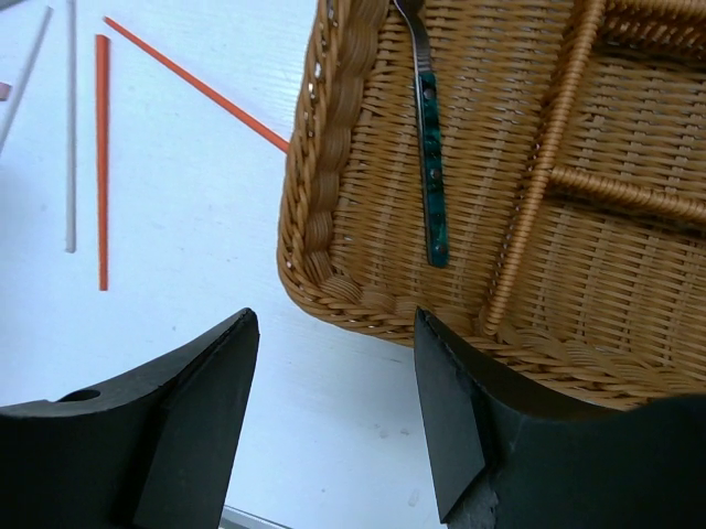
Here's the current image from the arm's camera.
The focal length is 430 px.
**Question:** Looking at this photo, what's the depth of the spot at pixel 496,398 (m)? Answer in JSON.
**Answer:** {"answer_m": 0.075}

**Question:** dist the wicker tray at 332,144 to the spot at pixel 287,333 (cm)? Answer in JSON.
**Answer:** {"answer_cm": 13.9}

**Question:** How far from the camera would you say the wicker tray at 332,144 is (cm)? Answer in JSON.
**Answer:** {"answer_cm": 25.2}

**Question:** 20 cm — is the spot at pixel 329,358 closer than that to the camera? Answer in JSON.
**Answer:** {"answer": false}

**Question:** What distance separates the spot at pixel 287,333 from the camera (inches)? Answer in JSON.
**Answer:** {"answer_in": 12.4}

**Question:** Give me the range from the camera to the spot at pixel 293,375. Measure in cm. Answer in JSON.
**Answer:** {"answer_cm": 31.8}

